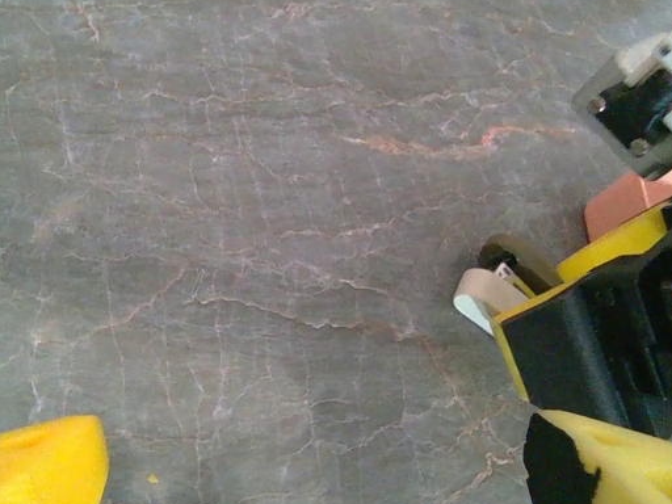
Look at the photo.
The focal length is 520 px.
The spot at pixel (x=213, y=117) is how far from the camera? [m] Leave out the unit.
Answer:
0.239
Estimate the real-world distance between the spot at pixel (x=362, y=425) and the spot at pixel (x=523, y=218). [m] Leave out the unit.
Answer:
0.159
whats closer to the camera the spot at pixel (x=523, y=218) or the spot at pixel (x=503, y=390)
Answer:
spot at pixel (x=503, y=390)
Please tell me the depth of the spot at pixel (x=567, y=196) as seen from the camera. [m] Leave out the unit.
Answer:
0.326
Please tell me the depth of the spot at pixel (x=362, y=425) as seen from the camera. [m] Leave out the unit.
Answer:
0.214
